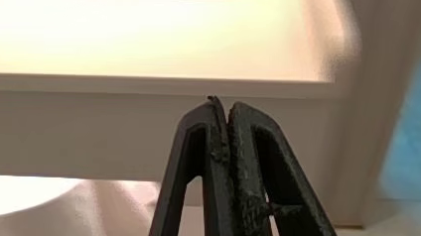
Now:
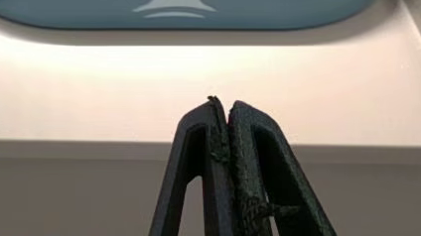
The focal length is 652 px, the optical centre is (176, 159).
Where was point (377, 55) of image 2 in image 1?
[259, 7]
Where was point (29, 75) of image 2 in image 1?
out of view
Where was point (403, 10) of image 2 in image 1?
out of view
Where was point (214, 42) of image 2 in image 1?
out of view
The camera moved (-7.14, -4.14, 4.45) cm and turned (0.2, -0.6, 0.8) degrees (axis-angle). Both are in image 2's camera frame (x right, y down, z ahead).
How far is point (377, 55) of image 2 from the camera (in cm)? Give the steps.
Match in image 1: (259, 7)
Lens distortion: small
With the camera's turn undone = (259, 7) rotated by (-0.2, 0.6, -0.8) degrees = (264, 8)
Shift in x = 264 - 377 = -113 px
Pixels from centre = 264 - 176 = 88 px
Depth = (focal length * move right - pixels from centre * move ahead) / shift = (652 * (-7.14) - 88 * 4.45) / (-113) = (-4655.28 - 391.6) / (-113) = -5046.88 / (-113) = 44.7 cm
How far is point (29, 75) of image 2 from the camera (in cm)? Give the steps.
Match in image 1: out of view, so can't triangulate
Estimated depth ≈ 42.3 cm
